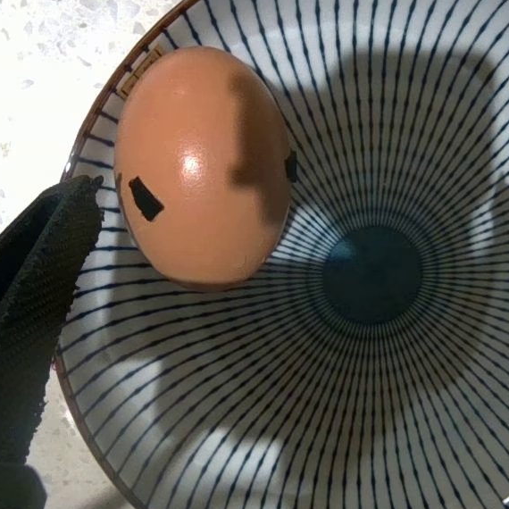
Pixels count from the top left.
the smooth egg at (201, 166) width (real) ... 4.0 cm
the smooth egg at (201, 166)/the blue-striped ceramic dish at (491, 91) closer to camera ... the smooth egg
